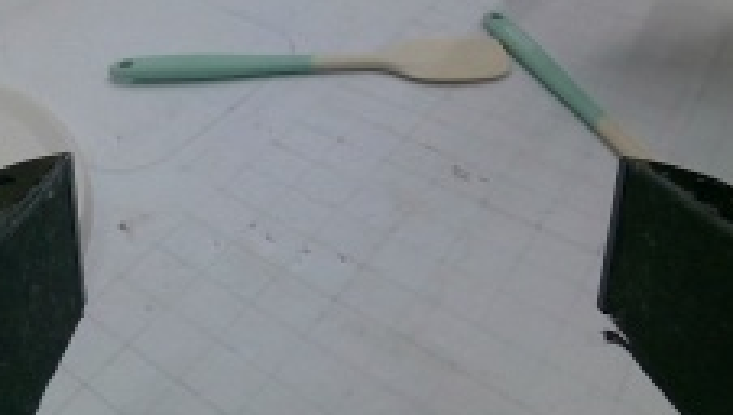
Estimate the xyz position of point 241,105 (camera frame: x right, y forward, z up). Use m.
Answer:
(-0.061, 0.335, 0.050)

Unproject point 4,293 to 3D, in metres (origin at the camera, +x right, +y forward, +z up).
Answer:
(-0.039, 0.072, -0.009)

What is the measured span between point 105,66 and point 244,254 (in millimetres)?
153

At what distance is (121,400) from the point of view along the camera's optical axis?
0.219m

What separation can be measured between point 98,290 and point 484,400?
13.8cm

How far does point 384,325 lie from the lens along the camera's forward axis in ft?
0.822

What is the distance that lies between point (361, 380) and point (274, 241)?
0.067 meters

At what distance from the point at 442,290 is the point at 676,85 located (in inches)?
7.64

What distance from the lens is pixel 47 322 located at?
8.4cm

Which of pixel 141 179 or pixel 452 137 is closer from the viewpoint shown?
pixel 141 179

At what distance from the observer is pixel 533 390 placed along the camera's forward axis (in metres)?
0.239

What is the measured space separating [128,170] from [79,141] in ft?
0.108

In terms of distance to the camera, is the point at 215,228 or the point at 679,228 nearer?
the point at 679,228

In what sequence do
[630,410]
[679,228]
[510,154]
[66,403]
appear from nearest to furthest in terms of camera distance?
[679,228] → [66,403] → [630,410] → [510,154]

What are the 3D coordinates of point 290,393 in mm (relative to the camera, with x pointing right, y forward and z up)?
(-25, 228, -59)

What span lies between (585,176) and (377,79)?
111mm

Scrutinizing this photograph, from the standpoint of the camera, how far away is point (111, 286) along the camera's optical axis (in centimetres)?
25.0

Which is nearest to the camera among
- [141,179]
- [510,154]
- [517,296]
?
[517,296]

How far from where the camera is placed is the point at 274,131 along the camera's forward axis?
323 mm

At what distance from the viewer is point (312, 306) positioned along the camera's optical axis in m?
0.253

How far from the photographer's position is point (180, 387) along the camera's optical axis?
0.737ft

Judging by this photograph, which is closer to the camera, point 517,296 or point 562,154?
point 517,296

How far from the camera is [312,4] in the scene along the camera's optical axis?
413 mm
